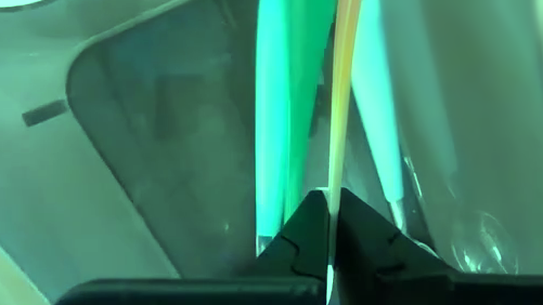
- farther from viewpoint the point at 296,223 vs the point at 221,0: the point at 221,0
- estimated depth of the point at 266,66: 12.5 cm
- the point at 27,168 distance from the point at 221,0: 10.7 cm
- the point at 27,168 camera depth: 15.2 cm
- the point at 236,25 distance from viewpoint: 13.5 cm
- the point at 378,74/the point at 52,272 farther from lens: the point at 52,272
